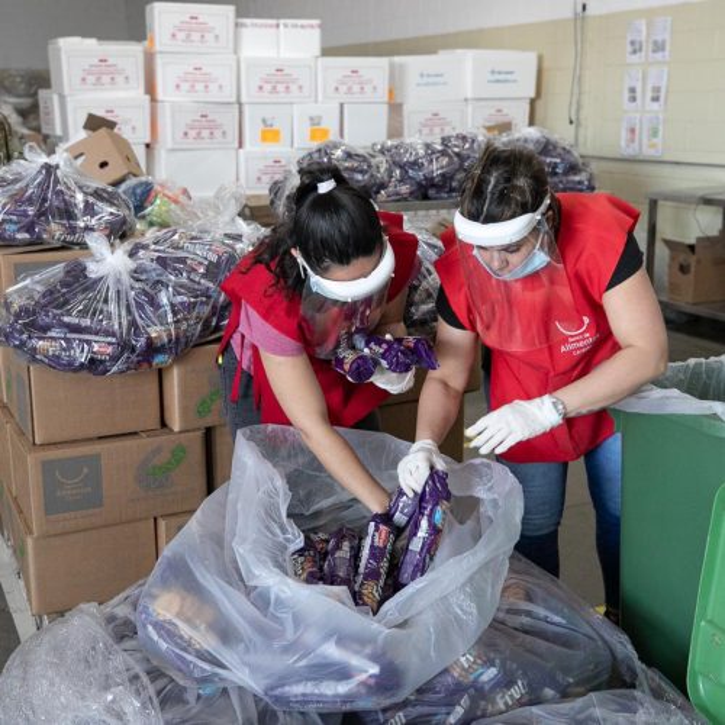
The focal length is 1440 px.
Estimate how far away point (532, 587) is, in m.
2.431
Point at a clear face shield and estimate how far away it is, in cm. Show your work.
Pixel: (516, 282)
Endpoints: (493, 224), (543, 345)
Apparent span = sqrt((543 - 493)**2 + (345 - 224)**2) = 131 px
Physical span ~ 23.2 cm
Depth = focal length * physical span / apparent span = 1440 * 23.2 / 131 = 255.0 cm
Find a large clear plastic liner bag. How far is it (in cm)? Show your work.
Pixel: (306, 624)
Endpoints: (138, 609), (509, 551)
Apparent span = sqrt((509 - 138)**2 + (609 - 551)**2) = 376 px
Physical span ~ 60.0 cm
Depth = focal length * physical span / apparent span = 1440 * 60.0 / 376 = 229.8 cm
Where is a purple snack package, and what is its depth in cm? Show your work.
Pixel: (425, 528)
Endpoints: (408, 583), (444, 471)
Apparent span = sqrt((444 - 408)**2 + (583 - 471)**2) = 118 px
Physical span ~ 19.6 cm
Depth = focal length * physical span / apparent span = 1440 * 19.6 / 118 = 239.2 cm
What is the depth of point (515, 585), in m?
2.431
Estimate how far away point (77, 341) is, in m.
3.119
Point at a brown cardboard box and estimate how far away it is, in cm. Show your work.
Pixel: (106, 479)
Endpoints: (15, 487), (205, 470)
Apparent span = sqrt((205 - 15)**2 + (487 - 470)**2) = 191 px
Physical span ~ 44.1 cm
Depth = focal length * physical span / apparent span = 1440 * 44.1 / 191 = 332.5 cm
